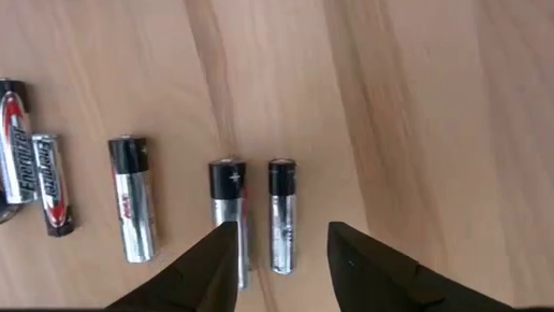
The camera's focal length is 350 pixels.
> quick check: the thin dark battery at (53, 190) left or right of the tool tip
left
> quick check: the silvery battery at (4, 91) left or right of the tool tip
left
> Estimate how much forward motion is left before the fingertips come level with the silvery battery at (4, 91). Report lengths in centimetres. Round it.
4 cm
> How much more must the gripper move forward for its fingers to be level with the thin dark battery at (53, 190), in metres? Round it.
0.04 m
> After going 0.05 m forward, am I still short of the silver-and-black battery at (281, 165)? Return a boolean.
false
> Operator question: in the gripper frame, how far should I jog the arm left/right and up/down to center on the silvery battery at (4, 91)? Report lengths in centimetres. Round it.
11 cm to the left, 4 cm up
